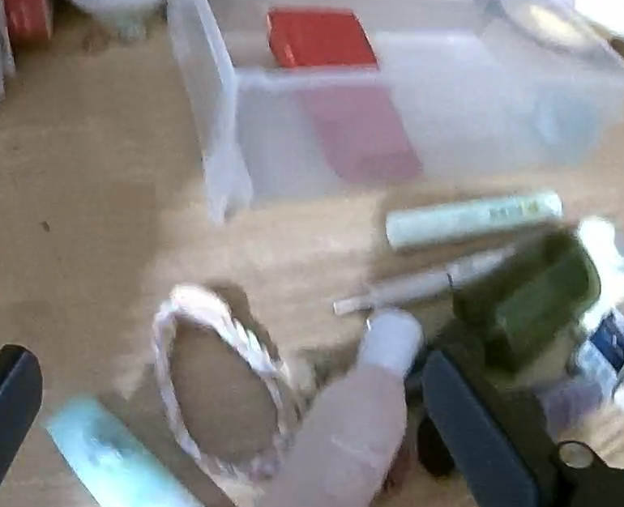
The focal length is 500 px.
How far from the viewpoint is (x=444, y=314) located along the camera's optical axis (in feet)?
0.70

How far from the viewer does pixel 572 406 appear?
172 millimetres

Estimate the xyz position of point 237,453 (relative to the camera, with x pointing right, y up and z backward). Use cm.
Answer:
(-2.4, -7.0, -16.3)

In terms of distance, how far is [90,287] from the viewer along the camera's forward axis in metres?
0.19

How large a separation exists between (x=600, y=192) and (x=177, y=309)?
0.27 metres

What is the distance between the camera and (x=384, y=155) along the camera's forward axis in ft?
0.74

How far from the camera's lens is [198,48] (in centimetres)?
19.4

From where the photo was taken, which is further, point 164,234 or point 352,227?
point 352,227

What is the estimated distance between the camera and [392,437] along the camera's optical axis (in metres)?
0.15

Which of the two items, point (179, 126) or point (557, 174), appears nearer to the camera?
point (179, 126)

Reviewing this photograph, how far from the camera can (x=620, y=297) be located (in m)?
0.19

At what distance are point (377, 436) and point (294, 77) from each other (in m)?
0.12

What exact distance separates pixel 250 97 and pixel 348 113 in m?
0.04

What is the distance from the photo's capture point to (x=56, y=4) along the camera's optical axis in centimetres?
27.3

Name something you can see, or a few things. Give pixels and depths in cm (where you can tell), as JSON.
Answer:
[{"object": "pale green tube", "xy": [473, 217], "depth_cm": 23.2}, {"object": "pink tube", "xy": [315, 468], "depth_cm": 14.4}, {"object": "red box", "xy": [319, 39], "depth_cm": 27.5}, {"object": "clear plastic bin", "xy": [226, 112]}, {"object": "teal tube", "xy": [137, 480], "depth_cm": 13.7}]

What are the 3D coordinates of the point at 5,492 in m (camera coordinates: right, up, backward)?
(-0.101, -0.086, -0.133)

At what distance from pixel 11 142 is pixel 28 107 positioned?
3.0 centimetres

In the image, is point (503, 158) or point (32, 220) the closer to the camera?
point (32, 220)
